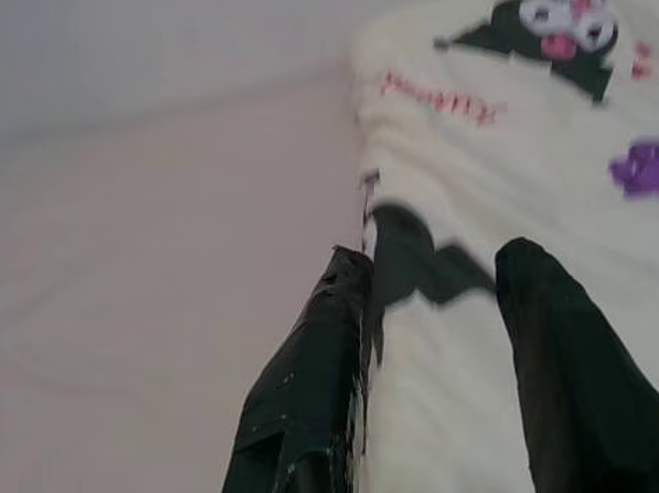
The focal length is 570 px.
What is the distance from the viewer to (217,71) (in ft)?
2.71

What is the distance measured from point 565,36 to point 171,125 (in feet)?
1.76

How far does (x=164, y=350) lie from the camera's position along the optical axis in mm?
504

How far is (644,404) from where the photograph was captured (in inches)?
2.59

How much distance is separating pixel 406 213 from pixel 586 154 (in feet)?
0.56

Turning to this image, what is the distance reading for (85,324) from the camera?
553 millimetres

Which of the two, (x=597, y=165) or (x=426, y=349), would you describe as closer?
(x=426, y=349)

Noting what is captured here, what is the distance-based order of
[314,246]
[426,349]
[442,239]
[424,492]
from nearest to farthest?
[424,492] → [426,349] → [442,239] → [314,246]

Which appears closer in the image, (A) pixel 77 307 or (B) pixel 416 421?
(B) pixel 416 421

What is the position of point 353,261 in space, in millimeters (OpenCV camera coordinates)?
(4, 3, 102)

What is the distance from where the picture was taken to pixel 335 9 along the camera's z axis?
777mm

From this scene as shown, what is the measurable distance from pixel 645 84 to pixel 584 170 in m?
0.17

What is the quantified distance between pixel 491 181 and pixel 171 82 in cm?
54.4

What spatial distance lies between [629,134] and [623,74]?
11.8 cm

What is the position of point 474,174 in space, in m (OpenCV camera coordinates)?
(0.126, -0.062, 0.485)

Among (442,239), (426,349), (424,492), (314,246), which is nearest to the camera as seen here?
(424,492)

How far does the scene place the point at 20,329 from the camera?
0.57 metres

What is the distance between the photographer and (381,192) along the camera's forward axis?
0.49 meters

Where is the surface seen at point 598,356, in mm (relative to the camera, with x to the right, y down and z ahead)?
(34, 14, 71)

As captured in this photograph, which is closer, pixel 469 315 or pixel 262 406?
pixel 262 406

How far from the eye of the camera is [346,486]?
0.215 feet

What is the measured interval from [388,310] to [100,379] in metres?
0.26

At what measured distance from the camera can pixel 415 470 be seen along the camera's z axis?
1.012 ft
